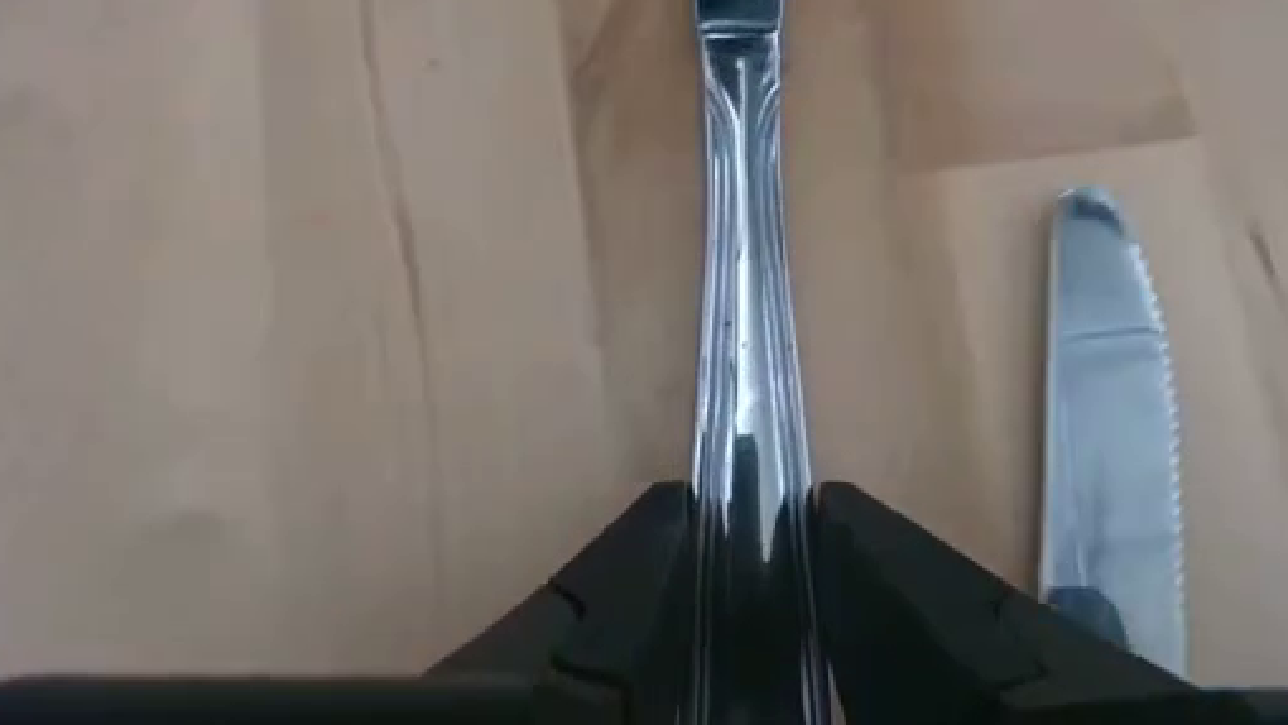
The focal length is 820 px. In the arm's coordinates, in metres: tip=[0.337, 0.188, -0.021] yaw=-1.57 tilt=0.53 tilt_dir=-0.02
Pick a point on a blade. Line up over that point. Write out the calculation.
Blade: pixel (1112, 501)
Where the gripper would land: (766, 514)
Gap right in the image ≈ 0.042 m
Gap up in the image ≈ 0.002 m
Image right, in the arm's axes = (cos(yaw), sin(yaw)) = (cos(-1.57), sin(-1.57)) = (0.001, -1.000)
Image up, in the arm's axes = (-sin(yaw), cos(yaw)) = (1.000, 0.001)
Move = gap right × image right + gap up × image up = 0.042 × (0.001, -1.000) + 0.002 × (1.000, 0.001) = (0.002, -0.042) m
Target = tip + move = (0.337, 0.188) + (0.002, -0.042) = (0.339, 0.146) m
Length of the move = √(0.002² + (-0.042)²) = 0.042 m
Already lined up (within 0.02 m)? 0.042 ≥ 0.02, so no
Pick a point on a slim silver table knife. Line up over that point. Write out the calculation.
Slim silver table knife: pixel (753, 721)
Where the gripper would land: (766, 514)
Gap right in the image ≈ -0.003 m
Gap up in the image ≈ -0.023 m
Image right, in the arm's axes = (cos(yaw), sin(yaw)) = (cos(-1.57), sin(-1.57)) = (0.001, -1.000)
Image up, in the arm's axes = (-sin(yaw), cos(yaw)) = (1.000, 0.001)
Move = gap right × image right + gap up × image up = -0.003 × (0.001, -1.000) + (-0.023) × (1.000, 0.001) = (-0.023, 0.003) m
Target = tip + move = (0.337, 0.188) + (-0.023, 0.003) = (0.314, 0.191) m
Length of the move = √((-0.023)² + 0.003²) = 0.023 m
Already lined up (within 0.02 m)? 0.023 ≥ 0.02, so no
